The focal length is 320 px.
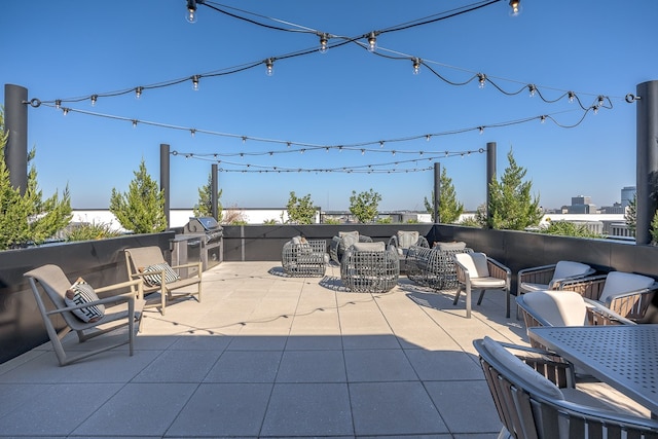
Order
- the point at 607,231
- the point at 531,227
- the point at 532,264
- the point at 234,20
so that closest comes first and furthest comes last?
the point at 234,20, the point at 532,264, the point at 531,227, the point at 607,231

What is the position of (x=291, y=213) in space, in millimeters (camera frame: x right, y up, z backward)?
(-1240, 204, -10562)

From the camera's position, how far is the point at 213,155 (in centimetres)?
941

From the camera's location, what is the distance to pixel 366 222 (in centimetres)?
1098

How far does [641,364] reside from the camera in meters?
1.33

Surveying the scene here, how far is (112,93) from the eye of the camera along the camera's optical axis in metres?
5.09

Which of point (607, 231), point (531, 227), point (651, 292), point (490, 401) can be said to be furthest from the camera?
point (607, 231)

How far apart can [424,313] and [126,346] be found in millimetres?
3377

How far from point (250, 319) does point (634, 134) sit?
503 cm

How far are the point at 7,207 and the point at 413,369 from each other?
164 inches

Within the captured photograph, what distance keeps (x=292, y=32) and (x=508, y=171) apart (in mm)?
4683

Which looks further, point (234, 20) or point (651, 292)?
point (234, 20)

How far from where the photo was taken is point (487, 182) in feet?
21.5

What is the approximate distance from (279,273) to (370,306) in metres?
3.11

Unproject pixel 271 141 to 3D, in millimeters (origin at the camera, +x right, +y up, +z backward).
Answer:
(-1451, 1988, -8133)

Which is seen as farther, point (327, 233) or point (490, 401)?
point (327, 233)

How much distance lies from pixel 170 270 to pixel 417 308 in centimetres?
355

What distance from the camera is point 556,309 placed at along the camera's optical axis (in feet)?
7.49

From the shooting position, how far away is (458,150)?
29.4 feet

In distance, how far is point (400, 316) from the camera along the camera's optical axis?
4023mm

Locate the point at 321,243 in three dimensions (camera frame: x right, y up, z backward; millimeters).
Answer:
(-169, -518, -7000)

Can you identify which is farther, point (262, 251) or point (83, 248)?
point (262, 251)

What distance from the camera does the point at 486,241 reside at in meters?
6.10
